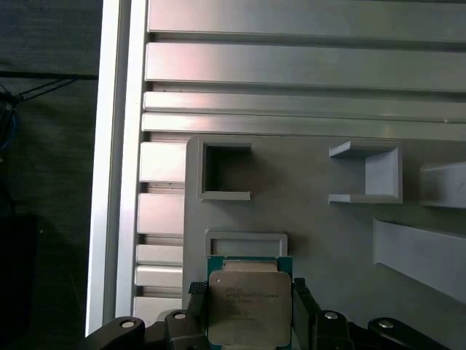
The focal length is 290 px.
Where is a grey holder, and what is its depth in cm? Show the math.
Pixel: (379, 157)
Opposite edges: (365, 141), (365, 203)
Span in pixels = 203 − 141 = 62 px
True span ≈ 3.8 cm
Depth = focal length × true span ÷ span in pixels = 290 × 3.8 ÷ 62 = 17.8 cm
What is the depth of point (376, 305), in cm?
21.2
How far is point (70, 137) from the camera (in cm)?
110.1
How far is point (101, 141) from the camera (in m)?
0.226
